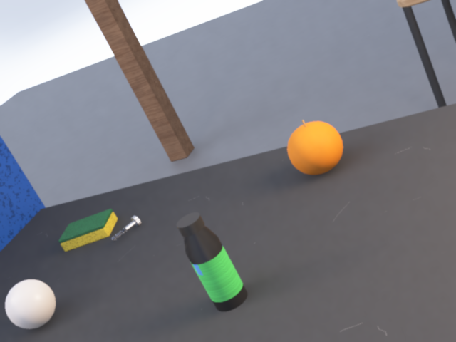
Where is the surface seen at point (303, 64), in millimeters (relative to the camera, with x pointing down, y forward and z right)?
(-553, 3770, 390)

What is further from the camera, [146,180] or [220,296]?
[146,180]

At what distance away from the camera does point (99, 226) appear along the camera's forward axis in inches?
47.78

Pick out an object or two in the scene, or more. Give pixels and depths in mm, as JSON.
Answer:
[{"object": "ball", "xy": [30, 304], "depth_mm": 1006}, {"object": "bolt", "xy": [127, 228], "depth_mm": 1188}]

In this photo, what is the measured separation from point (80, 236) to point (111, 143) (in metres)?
2.87

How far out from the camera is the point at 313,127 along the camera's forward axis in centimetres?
104.5

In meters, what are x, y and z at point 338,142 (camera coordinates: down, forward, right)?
(-0.042, 1.046, 0.160)

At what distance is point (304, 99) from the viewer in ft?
10.83

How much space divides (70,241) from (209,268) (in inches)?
18.34

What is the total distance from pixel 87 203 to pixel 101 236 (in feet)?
0.68

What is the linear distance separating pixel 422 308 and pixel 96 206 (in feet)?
2.62

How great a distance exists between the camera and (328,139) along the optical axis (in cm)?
103.4

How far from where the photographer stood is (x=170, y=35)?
6086 millimetres

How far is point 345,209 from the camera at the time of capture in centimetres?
95.1

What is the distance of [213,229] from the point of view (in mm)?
1073

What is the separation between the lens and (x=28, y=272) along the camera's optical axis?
1240mm

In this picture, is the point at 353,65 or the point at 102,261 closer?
the point at 102,261

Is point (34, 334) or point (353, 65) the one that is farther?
point (353, 65)
